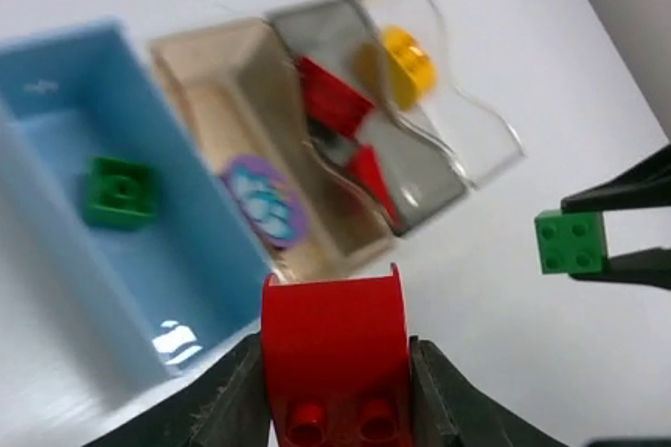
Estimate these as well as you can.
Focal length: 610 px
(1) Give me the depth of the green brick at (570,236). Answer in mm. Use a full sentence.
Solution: The depth at the green brick at (570,236) is 314 millimeters.
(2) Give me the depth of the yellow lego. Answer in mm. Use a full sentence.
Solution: The depth at the yellow lego is 464 millimeters.
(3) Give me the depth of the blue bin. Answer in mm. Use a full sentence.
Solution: The depth at the blue bin is 331 millimeters.
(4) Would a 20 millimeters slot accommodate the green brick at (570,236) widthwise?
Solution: no
